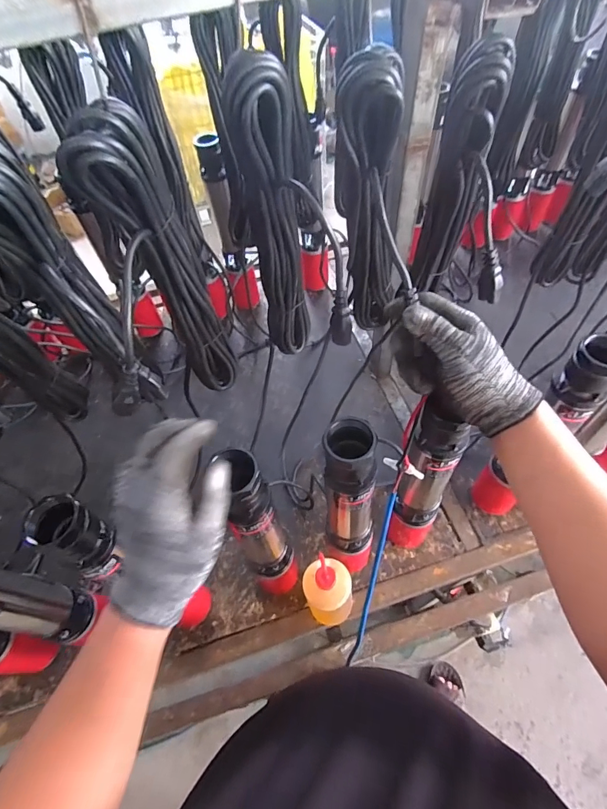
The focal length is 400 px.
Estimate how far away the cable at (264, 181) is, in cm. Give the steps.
Edge pixels: (254, 50), (279, 350)
Actual size ≈ 33.4 cm
Size in pixels = sqrt((279 - 254)^2 + (350 - 50)^2) = 301 px
Depth = focal length * actual size / size in pixels = 400 * 33.4 / 301 = 44.4 cm
